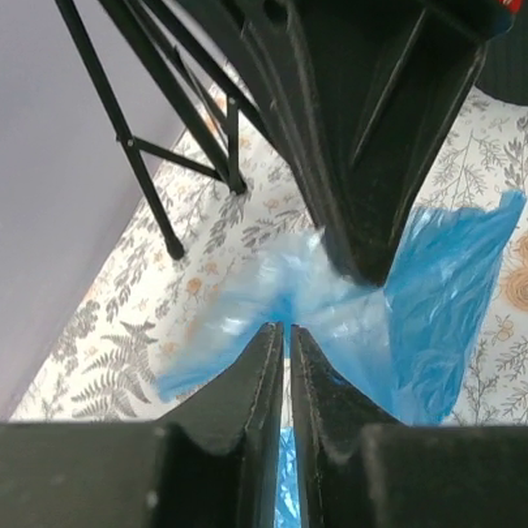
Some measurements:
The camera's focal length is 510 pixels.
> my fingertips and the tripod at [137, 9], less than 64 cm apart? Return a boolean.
True
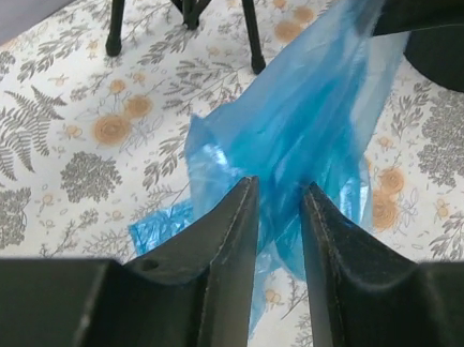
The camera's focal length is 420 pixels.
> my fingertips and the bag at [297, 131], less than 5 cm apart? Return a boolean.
True
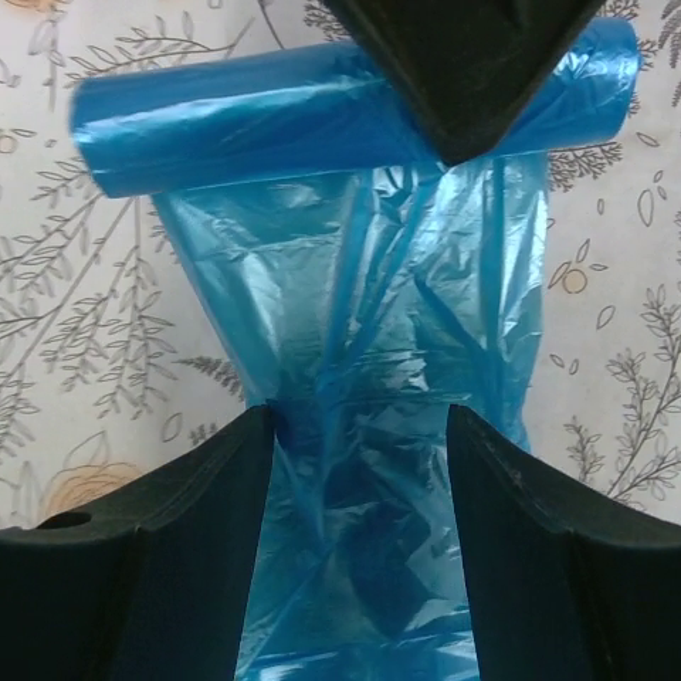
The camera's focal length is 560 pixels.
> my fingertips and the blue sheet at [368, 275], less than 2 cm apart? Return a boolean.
False
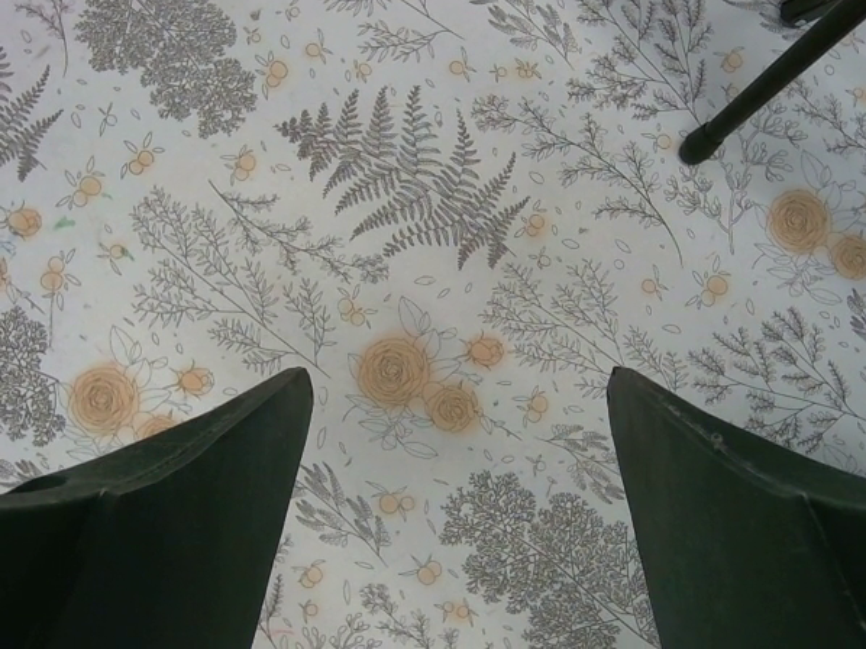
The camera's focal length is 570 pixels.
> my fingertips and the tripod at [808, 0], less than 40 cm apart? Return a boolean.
True
